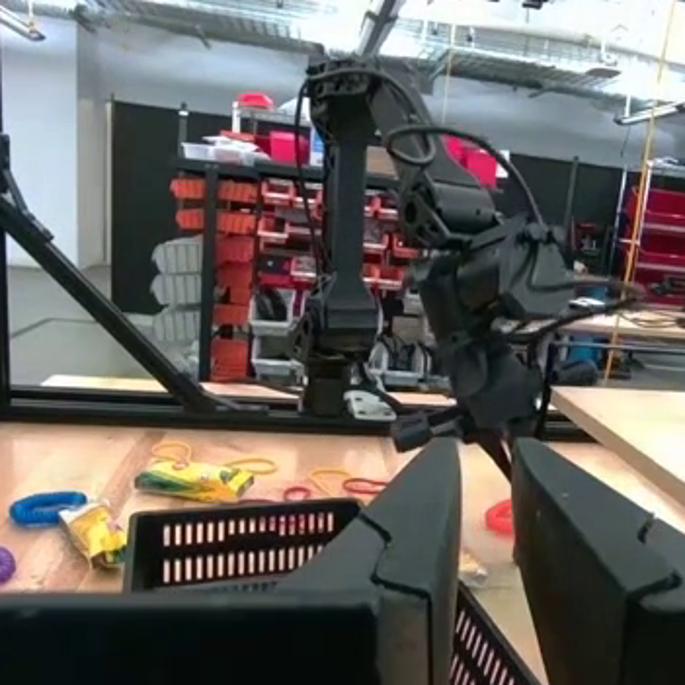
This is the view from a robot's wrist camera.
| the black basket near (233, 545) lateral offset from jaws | 13.9 centimeters left |
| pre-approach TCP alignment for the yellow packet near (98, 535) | 23.6 centimeters left, then 21.6 centimeters down |
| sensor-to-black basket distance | 42.9 centimeters |
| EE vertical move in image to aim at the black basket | Down |
